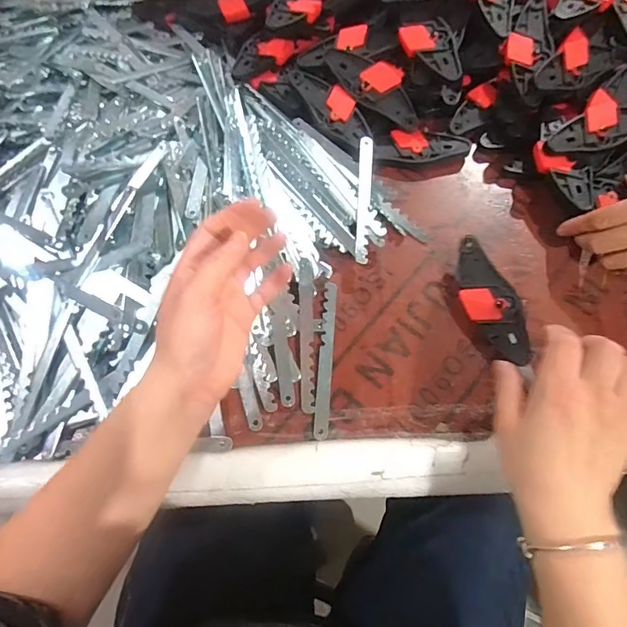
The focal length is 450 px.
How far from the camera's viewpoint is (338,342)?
421mm

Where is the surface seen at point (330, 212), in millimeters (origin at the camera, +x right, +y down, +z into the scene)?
(17, -103, 453)

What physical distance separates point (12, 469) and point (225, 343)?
0.23m

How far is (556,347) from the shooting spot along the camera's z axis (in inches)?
12.75

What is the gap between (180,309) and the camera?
28.7 centimetres

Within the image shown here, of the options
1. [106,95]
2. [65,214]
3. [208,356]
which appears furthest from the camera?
[106,95]

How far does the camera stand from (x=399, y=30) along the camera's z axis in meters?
0.48

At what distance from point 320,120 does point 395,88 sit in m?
0.09

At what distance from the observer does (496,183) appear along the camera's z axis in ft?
1.59

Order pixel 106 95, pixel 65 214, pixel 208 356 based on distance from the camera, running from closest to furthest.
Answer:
pixel 208 356
pixel 65 214
pixel 106 95

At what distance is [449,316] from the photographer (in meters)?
0.43

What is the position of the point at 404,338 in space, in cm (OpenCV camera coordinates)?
(8.6, 2.4, 42.3)

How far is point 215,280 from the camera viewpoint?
0.29 meters

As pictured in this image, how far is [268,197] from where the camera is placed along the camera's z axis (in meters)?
0.45

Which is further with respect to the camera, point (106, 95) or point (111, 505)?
point (106, 95)

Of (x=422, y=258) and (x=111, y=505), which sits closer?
(x=111, y=505)

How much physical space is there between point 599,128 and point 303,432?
1.362 feet

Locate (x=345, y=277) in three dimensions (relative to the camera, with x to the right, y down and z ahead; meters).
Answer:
(0.032, -0.036, 0.446)

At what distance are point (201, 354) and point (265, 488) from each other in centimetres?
14.8

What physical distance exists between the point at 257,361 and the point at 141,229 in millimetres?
170

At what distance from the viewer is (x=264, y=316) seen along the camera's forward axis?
41.7 centimetres

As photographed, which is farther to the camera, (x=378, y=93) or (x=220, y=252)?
(x=378, y=93)

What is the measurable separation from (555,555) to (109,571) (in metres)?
0.30
